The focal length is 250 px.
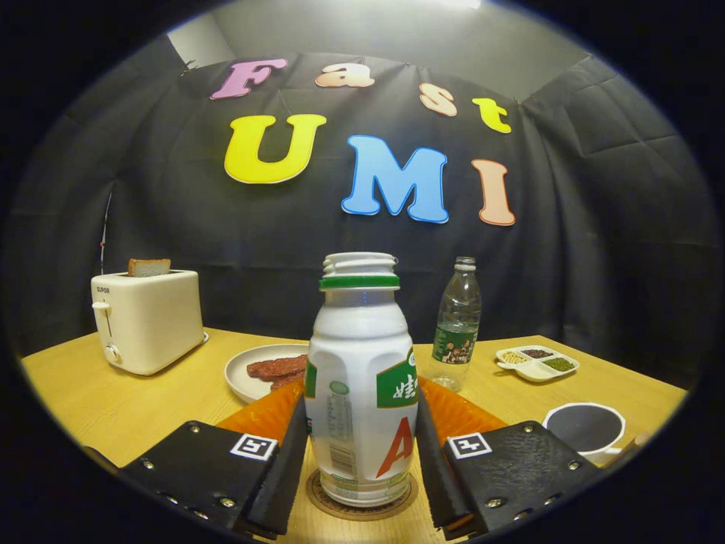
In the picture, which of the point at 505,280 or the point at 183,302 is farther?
the point at 505,280

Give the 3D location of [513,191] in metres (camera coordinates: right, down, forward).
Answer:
(0.615, -0.387, 0.834)

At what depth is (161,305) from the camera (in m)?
0.27

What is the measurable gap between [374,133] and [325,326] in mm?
829

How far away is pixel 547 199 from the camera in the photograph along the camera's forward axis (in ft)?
2.66

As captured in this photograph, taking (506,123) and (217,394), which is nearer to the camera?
(217,394)

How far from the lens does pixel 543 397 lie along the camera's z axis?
0.787ft

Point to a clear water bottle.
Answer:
(457, 325)

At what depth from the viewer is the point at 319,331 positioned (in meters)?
0.11

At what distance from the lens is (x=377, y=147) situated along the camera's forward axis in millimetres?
712

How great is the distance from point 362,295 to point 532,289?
3.291 ft

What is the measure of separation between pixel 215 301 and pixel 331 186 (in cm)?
49.8

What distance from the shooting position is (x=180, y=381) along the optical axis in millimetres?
239

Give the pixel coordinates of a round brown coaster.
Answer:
[319,496]

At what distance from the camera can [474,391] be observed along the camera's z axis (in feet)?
0.96

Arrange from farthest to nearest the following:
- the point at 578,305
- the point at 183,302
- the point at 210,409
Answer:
1. the point at 578,305
2. the point at 183,302
3. the point at 210,409

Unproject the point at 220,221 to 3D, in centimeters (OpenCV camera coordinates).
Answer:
(-39.6, -16.6, 59.7)

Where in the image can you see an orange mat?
(263, 417)

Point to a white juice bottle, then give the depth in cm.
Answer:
(362, 393), 8.9 cm

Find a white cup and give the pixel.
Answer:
(587, 428)

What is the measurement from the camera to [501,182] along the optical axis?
2.699ft

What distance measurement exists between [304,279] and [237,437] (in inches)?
24.12
